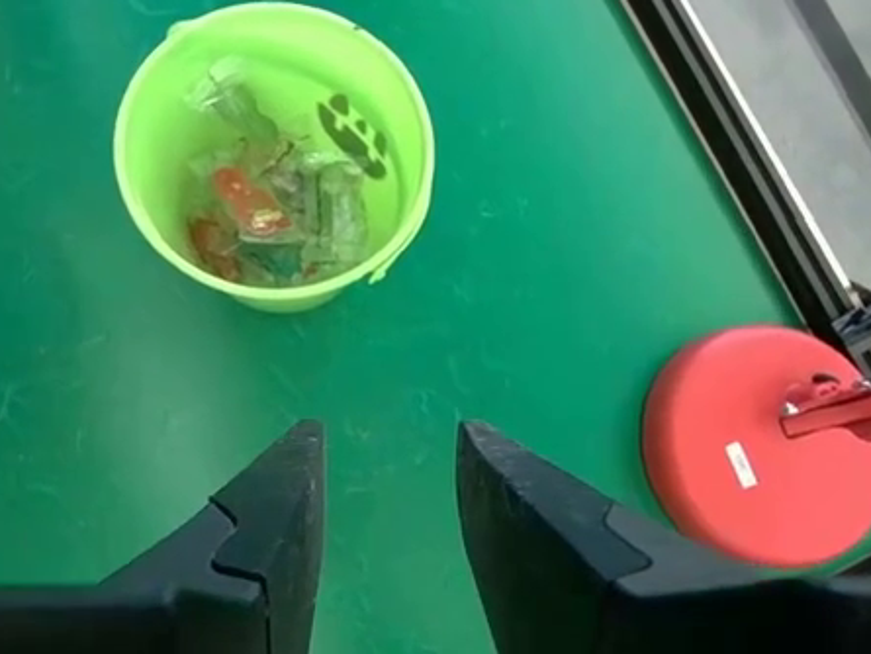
**In the wrist cam, what up/down offset separates the end effector's pointing axis from the lime green cup at <273, 153> in meters?**
Up 0.031 meters.

**From the tips of the fingers, how far forward along the approach axis is the lime green cup at <273, 153> in meters?**
0.296 meters.

**In order to align with the lime green cup at <273, 153>, should the arm translate left or right?**
Left.

